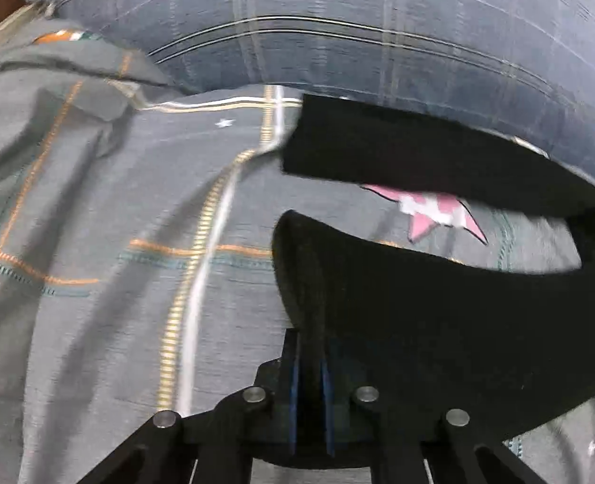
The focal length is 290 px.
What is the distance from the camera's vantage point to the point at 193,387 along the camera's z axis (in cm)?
14.4

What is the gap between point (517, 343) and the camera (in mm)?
139

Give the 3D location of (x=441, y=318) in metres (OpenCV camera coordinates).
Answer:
(0.080, 0.042, 0.145)

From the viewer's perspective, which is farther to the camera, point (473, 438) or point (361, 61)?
point (361, 61)

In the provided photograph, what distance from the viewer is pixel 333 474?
0.401ft

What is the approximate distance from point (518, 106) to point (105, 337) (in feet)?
1.633

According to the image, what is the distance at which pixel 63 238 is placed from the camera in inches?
7.15

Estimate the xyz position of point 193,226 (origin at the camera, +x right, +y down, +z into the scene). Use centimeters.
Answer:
(-7.2, -1.1, 19.2)

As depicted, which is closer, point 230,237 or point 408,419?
point 408,419

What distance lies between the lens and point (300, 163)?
0.730 ft

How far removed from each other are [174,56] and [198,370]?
1.069ft

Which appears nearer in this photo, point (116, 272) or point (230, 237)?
point (116, 272)

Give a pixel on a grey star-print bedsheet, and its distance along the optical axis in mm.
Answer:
(98, 249), 185 mm

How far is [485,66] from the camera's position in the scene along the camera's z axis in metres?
0.250

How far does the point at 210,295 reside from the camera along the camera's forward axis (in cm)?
17.1

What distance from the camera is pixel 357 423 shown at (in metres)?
0.063

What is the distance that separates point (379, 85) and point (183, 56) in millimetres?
230

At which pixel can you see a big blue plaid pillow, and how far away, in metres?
(383, 22), 0.236 metres

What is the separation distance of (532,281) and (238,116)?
0.299m
